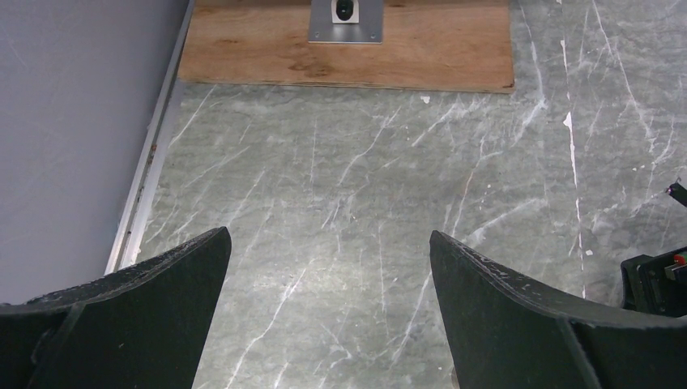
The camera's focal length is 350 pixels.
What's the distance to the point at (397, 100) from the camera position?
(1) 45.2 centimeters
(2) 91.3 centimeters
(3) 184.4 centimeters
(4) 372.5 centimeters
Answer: 1
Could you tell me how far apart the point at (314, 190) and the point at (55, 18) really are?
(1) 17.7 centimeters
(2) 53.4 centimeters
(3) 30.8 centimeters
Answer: 3
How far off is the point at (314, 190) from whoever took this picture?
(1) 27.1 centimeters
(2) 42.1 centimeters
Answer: 2
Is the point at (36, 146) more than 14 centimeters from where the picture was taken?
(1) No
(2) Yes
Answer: 2
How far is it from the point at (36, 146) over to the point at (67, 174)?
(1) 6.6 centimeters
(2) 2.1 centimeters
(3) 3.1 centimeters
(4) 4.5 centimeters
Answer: 4
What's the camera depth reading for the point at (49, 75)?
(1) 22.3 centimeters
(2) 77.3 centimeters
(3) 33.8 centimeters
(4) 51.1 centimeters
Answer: 3
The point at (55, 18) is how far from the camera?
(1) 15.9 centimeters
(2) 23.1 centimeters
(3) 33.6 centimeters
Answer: 3
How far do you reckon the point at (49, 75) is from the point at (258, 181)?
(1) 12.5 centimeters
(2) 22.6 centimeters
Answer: 2
